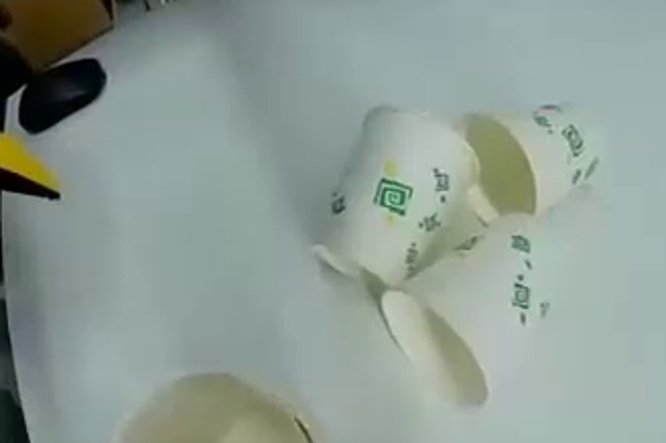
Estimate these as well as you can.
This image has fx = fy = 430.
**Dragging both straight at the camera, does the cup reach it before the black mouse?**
yes

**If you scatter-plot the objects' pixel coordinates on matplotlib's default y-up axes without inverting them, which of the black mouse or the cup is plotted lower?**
the black mouse

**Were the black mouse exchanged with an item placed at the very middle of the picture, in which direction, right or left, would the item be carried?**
left

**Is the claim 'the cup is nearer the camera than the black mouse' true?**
yes

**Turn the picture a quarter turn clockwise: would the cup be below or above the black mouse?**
below

